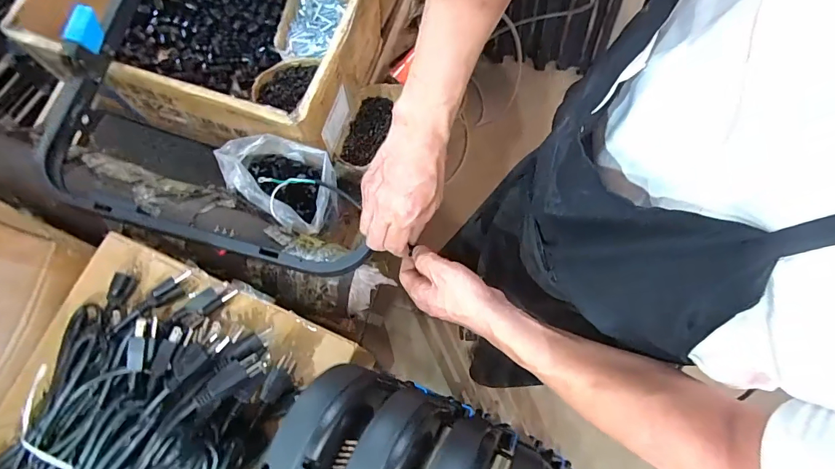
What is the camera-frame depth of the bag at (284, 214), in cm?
68.4
